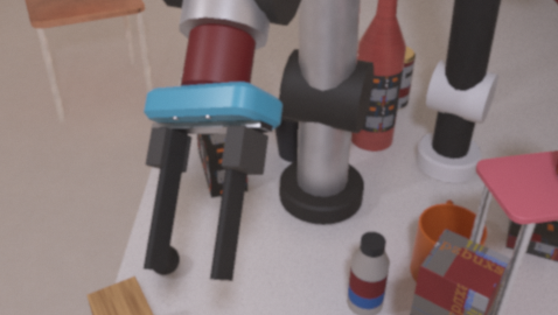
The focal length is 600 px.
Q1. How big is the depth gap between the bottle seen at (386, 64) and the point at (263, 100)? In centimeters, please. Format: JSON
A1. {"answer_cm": 46.8}

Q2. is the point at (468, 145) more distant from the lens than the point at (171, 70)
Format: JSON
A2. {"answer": false}

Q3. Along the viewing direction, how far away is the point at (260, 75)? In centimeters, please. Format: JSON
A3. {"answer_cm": 123.2}

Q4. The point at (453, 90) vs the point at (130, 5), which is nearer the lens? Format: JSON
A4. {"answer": "point at (453, 90)"}

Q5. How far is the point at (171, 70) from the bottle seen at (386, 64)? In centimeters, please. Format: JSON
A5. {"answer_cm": 211.1}

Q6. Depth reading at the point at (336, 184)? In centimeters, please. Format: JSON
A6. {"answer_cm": 87.9}

